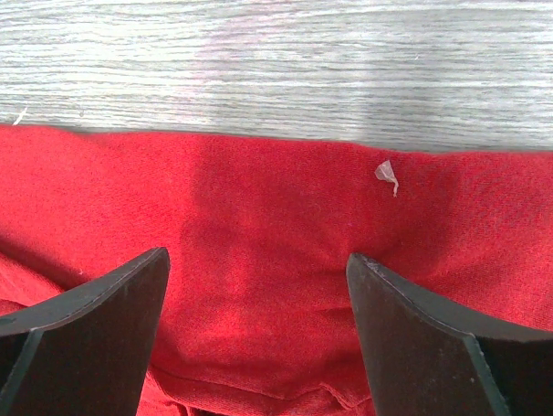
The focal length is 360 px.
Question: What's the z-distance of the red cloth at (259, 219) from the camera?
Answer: Roughly 0.156 meters.

